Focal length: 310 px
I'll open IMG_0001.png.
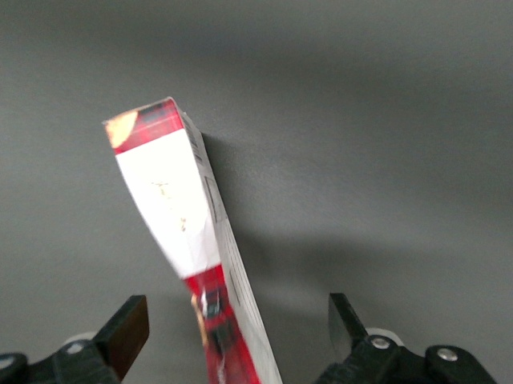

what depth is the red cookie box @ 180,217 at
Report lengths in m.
0.153
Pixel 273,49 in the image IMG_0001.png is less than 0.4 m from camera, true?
yep
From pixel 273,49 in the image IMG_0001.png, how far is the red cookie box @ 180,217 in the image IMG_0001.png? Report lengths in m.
0.171
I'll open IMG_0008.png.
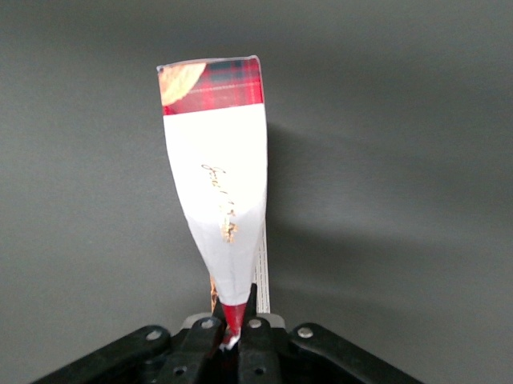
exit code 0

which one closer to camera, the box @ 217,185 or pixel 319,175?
box @ 217,185
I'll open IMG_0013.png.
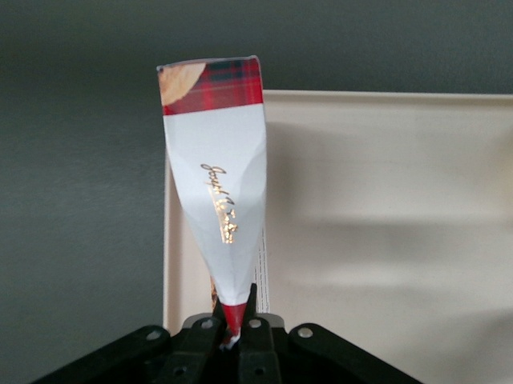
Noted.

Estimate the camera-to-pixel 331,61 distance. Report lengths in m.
0.236
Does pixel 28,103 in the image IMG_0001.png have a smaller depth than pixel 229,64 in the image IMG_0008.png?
nope
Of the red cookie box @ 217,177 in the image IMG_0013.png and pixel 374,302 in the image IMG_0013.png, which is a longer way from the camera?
pixel 374,302 in the image IMG_0013.png
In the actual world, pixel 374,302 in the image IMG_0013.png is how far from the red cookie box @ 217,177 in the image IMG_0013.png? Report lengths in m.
0.180
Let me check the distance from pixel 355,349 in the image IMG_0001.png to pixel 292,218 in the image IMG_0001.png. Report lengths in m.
0.149
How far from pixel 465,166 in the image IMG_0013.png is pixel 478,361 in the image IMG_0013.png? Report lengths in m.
0.147
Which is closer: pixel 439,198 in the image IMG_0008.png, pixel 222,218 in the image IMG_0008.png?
pixel 222,218 in the image IMG_0008.png
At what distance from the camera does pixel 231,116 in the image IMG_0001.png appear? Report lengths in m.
0.252
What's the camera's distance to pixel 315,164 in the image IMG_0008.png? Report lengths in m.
0.228
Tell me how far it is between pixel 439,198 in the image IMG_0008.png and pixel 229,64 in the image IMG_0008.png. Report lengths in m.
0.183
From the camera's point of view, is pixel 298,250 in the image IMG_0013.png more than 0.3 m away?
nope
